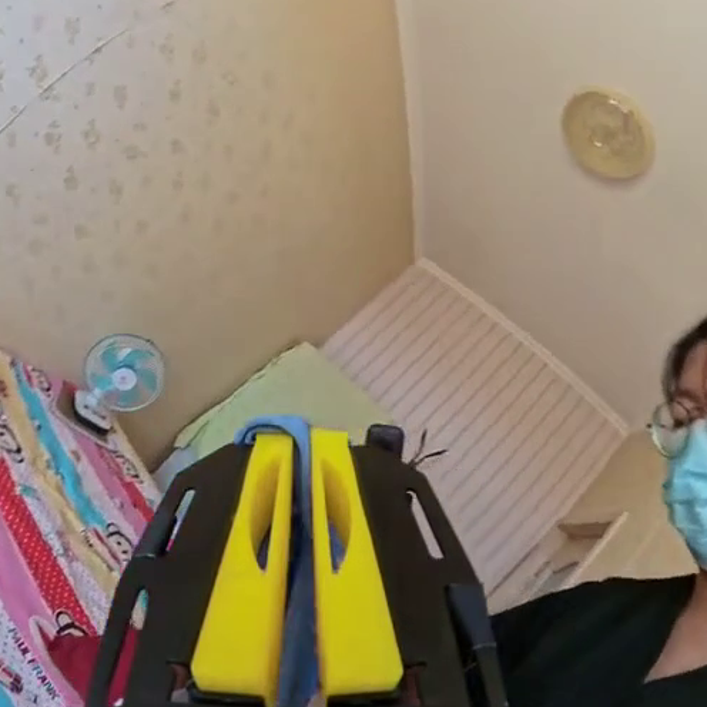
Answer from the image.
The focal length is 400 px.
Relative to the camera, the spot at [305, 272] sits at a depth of two hundred fifteen centimetres.
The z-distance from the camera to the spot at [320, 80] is one hundred fifty-three centimetres.
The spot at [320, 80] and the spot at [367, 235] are ninety-six centimetres apart.
